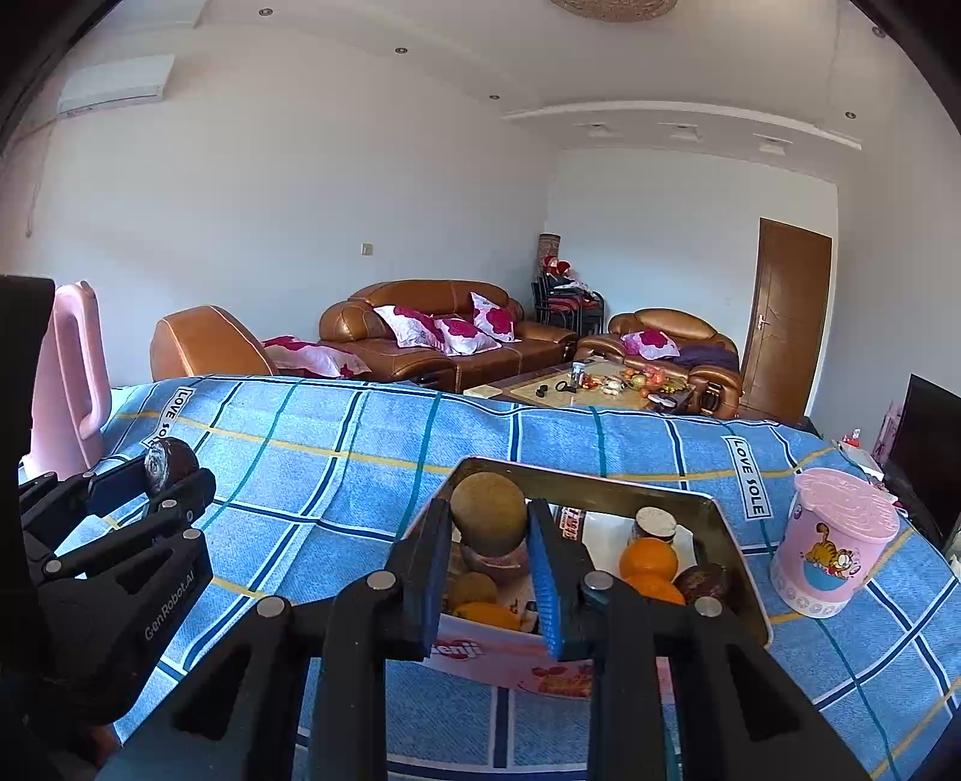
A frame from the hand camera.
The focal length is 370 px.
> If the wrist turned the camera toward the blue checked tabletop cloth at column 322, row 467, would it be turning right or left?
left
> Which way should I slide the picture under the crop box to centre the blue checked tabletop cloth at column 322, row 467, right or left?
right
